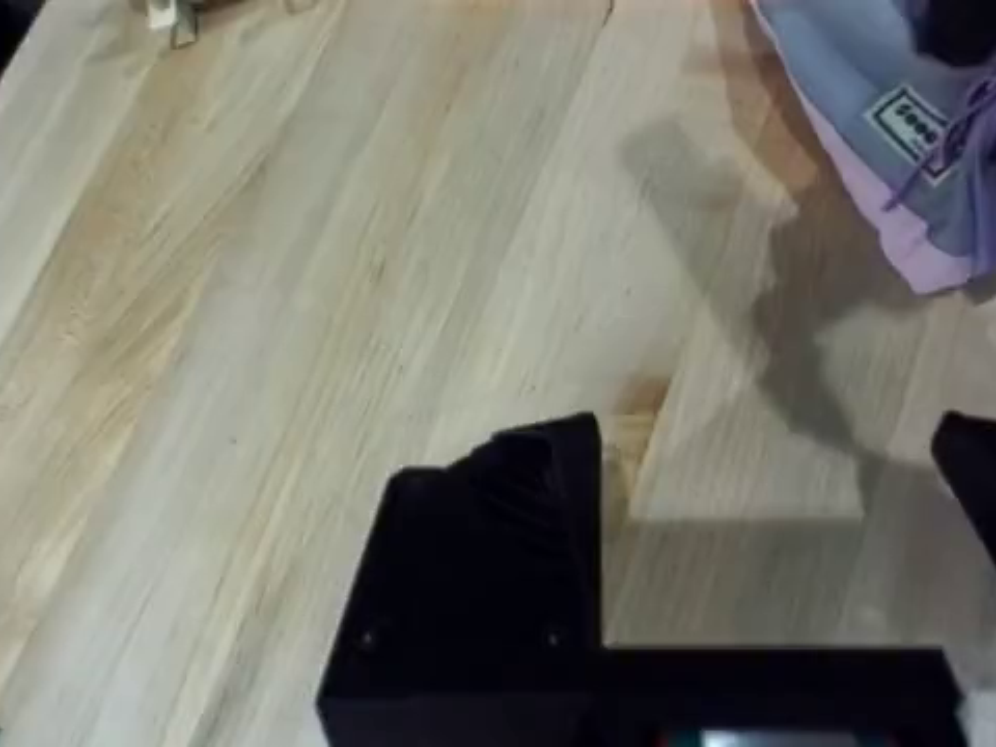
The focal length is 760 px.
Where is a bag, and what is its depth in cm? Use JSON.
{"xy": [914, 115], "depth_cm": 27.3}
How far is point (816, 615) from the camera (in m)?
0.290
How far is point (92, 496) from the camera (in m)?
0.343
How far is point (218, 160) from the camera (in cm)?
38.2
